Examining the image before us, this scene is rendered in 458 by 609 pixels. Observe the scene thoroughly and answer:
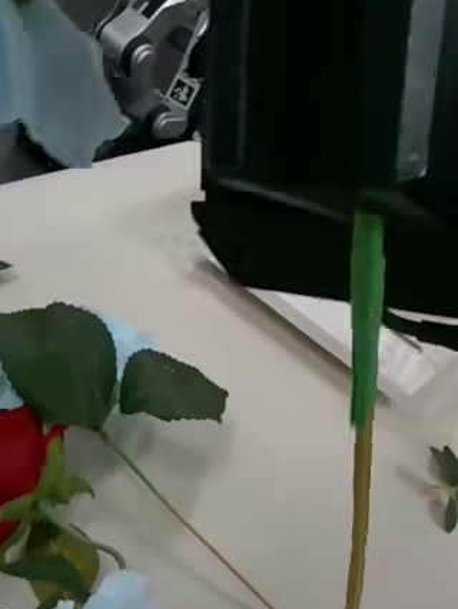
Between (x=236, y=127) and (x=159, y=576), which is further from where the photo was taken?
(x=159, y=576)

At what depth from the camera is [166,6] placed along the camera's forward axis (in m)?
1.96

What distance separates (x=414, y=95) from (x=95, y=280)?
0.57 meters

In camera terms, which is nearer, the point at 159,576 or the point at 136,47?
the point at 159,576

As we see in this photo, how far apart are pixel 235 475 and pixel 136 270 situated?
280 mm

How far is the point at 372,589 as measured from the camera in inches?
17.77

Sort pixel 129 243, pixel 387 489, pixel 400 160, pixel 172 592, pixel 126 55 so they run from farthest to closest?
pixel 126 55 → pixel 129 243 → pixel 387 489 → pixel 172 592 → pixel 400 160

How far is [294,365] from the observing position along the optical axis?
2.146 ft

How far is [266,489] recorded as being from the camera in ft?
1.60

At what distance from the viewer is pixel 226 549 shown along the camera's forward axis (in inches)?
16.69

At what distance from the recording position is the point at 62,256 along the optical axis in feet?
2.03

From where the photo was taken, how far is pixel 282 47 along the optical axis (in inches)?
2.53

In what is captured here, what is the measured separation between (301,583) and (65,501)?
20.1 centimetres

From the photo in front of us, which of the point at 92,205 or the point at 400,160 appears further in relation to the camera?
the point at 92,205

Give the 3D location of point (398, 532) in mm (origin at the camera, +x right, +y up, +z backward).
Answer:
(164, -221, -516)

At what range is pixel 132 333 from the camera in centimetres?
46.9

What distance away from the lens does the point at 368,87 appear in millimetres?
62

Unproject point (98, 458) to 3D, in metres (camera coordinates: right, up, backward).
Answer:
(-0.103, -0.122, -0.441)

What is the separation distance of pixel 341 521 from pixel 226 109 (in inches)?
19.60

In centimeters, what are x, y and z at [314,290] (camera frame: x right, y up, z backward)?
(1.9, 0.3, -12.4)

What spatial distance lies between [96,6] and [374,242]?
4.66 metres

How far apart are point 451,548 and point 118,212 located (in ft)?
1.82

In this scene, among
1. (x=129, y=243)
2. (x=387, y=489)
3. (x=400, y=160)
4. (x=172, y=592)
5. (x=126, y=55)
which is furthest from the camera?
(x=126, y=55)
